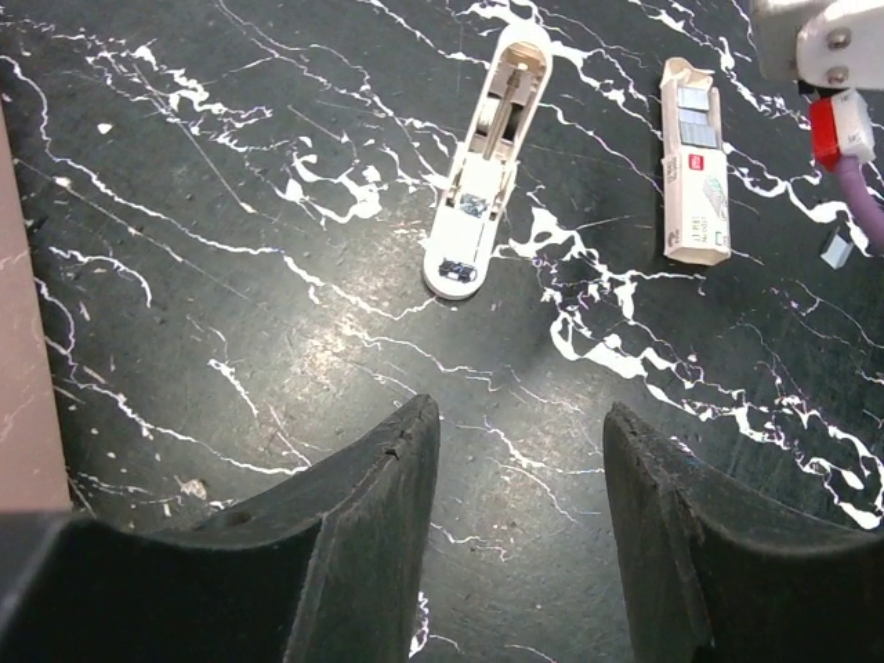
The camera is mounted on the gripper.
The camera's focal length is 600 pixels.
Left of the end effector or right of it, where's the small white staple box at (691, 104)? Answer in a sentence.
Horizontally, the small white staple box at (691, 104) is offset from the gripper to the right.
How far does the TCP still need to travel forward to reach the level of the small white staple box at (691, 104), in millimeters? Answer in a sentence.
Along where the gripper points, the separation between its tips and the small white staple box at (691, 104) is 216 millimeters.
